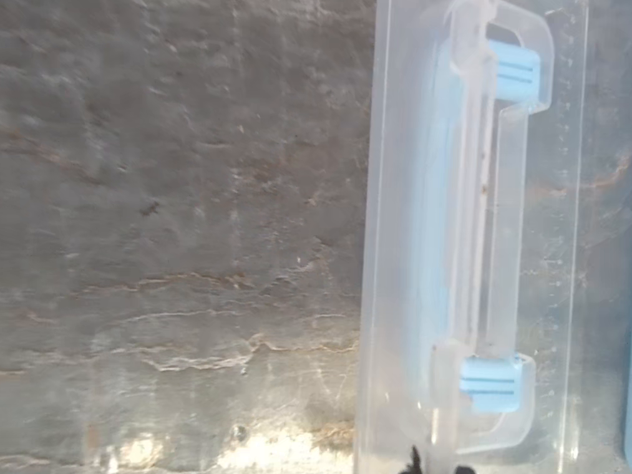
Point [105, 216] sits 6.9 in from the camera.
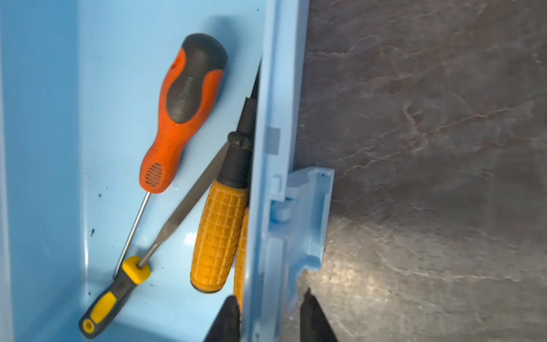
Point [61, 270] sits 7.1 in from the camera.
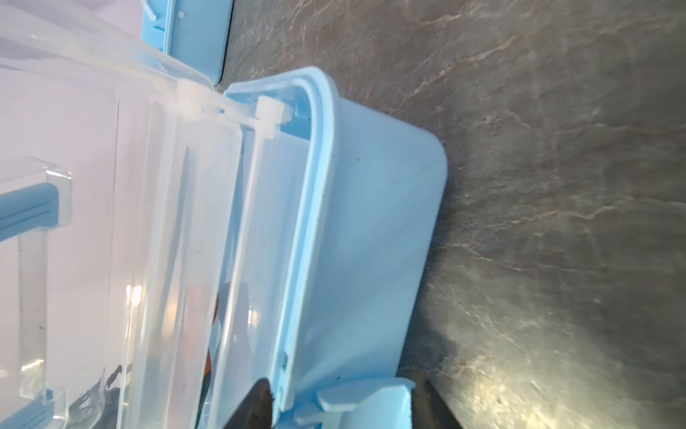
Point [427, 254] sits 6.4 in from the camera.
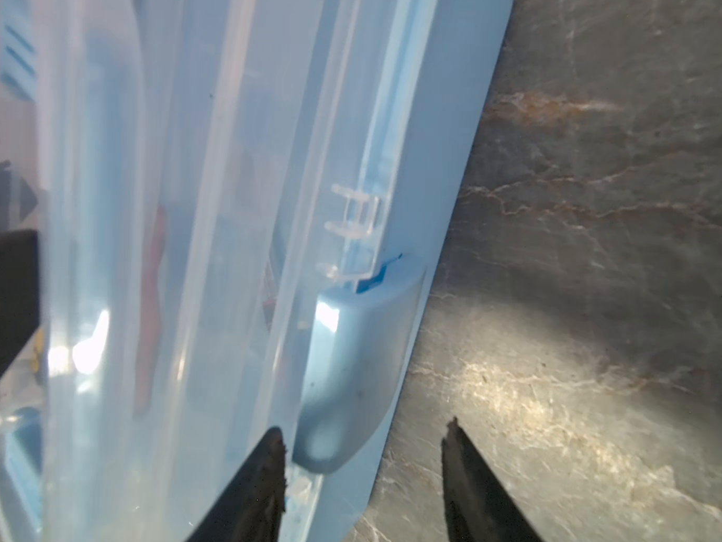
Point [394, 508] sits 7.3 in from the camera.
